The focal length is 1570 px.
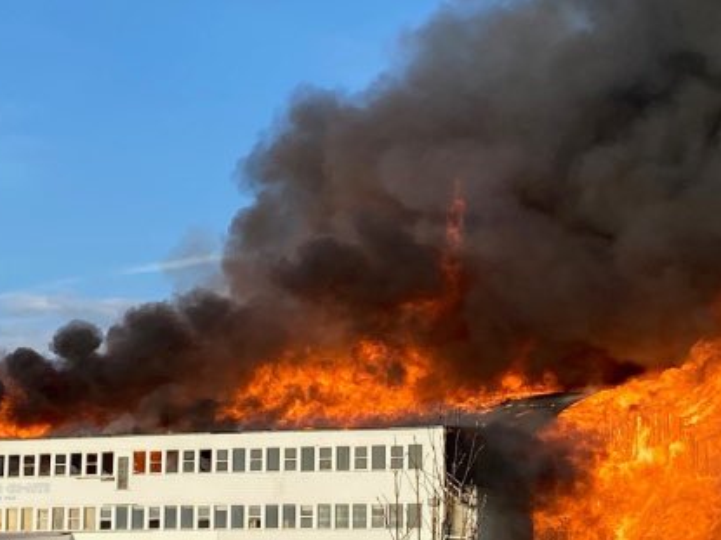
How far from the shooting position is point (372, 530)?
61.6m

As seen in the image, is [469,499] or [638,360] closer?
[469,499]

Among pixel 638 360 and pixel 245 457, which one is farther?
pixel 638 360

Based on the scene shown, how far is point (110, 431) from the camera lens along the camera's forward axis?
3069 inches

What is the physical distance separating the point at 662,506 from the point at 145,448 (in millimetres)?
22723

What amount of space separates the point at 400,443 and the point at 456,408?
17136 millimetres

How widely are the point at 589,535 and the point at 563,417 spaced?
569 cm

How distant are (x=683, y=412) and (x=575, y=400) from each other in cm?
531

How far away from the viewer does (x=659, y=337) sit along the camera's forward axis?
3015 inches

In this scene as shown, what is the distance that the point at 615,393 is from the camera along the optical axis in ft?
238

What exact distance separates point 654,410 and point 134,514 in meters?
23.6

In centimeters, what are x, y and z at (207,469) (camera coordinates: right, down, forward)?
(-652, 852, 6627)

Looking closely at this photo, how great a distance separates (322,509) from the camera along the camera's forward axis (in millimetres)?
63228

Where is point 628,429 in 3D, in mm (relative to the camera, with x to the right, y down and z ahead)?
(11871, 7110, 69443)

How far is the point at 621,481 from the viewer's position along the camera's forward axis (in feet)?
224

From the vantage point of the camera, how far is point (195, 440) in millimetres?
66830

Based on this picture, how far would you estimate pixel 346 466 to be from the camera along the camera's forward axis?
63.4 metres

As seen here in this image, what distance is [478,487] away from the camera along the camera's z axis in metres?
63.7

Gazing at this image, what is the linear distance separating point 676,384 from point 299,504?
64.6 ft

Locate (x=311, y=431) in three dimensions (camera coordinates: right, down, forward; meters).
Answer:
(-2.01, 6.67, 64.27)
